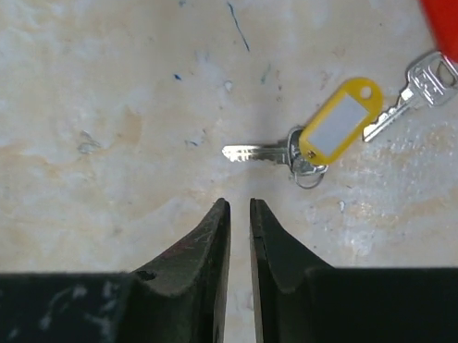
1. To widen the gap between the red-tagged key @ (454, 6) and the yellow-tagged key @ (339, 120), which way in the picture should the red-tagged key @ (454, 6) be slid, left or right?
right
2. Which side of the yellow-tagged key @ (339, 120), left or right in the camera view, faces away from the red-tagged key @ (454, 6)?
left
